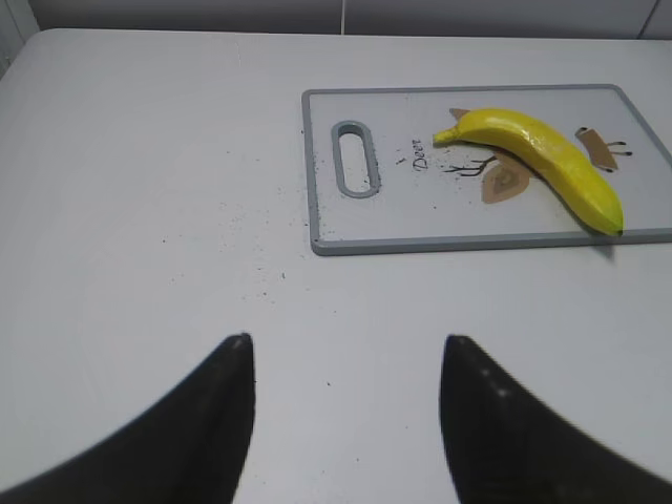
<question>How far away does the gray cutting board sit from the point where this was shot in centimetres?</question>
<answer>46.2</answer>
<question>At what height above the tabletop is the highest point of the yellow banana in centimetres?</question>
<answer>3.9</answer>
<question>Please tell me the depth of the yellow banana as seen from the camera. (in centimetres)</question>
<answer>47.6</answer>
